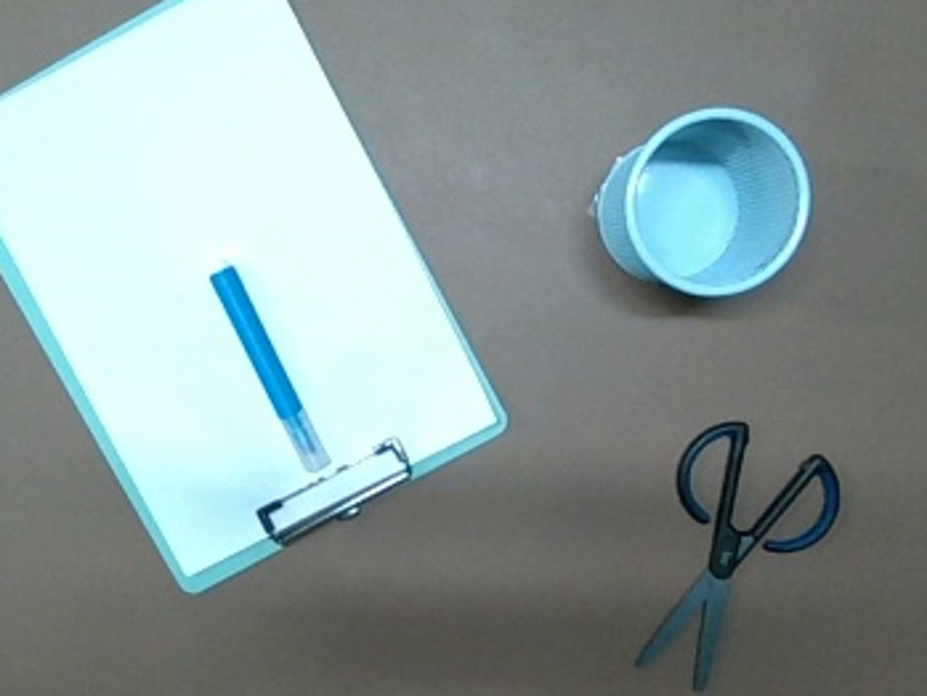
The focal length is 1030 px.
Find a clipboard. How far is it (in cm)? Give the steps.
Pixel: (187, 147)
Edges: (91, 43), (353, 515)
Size in pixels = √((353 - 91)² + (515 - 43)²) = 540 px
Real size ≈ 31.1 cm
Distance from the camera = focal length · real size / size in pixels = 1030 · 31.1 / 540 = 59.3 cm
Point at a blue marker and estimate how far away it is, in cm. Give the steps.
Pixel: (229, 285)
Edges: (222, 272), (318, 467)
Size in pixels = √((318 - 222)² + (467 - 272)²) = 217 px
Real size ≈ 12.6 cm
Distance from the camera = focal length · real size / size in pixels = 1030 · 12.6 / 217 = 59.8 cm
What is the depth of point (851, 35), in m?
0.577
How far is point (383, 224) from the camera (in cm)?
59.4
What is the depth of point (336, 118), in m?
0.588
